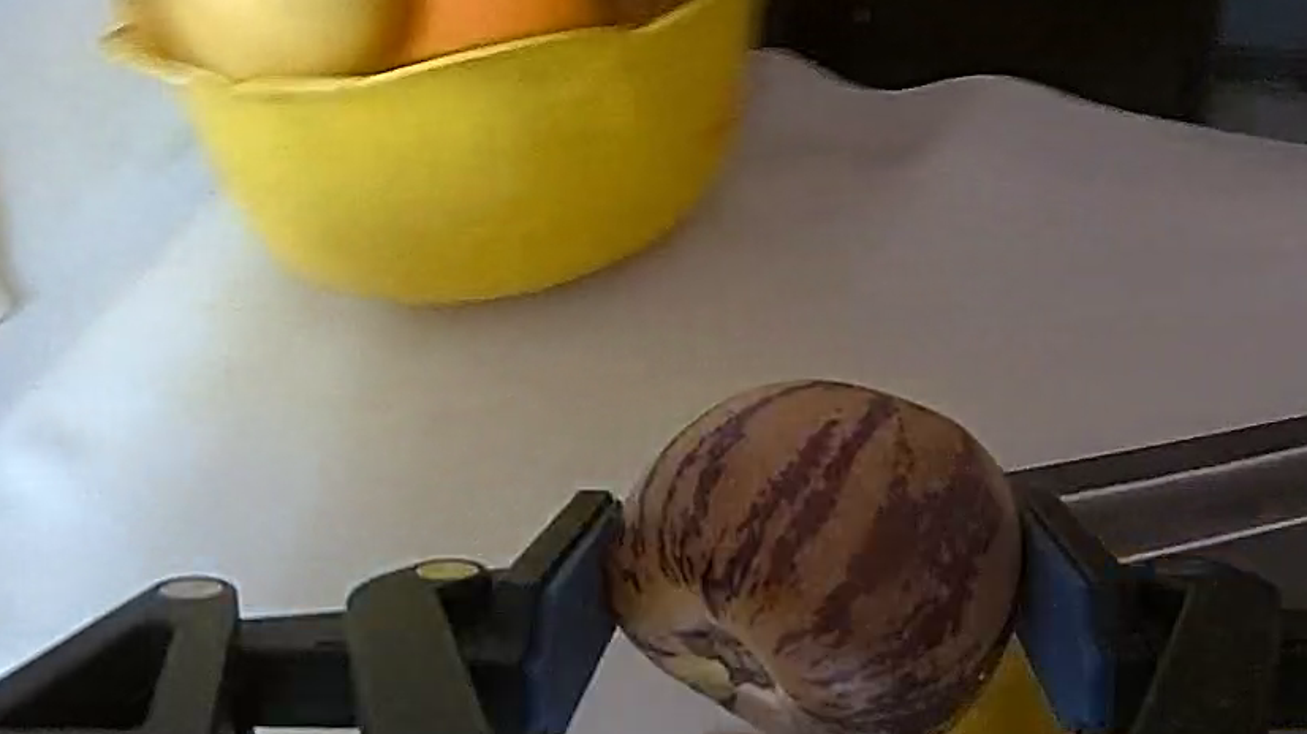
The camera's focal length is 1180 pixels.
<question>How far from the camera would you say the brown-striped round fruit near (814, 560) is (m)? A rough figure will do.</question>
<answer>0.12 metres.</answer>
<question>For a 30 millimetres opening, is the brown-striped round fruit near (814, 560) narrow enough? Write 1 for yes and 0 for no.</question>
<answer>0</answer>
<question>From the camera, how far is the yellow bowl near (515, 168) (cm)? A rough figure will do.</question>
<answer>29 centimetres.</answer>
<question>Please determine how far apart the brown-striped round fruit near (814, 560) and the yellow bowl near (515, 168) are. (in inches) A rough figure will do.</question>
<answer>7 inches.</answer>
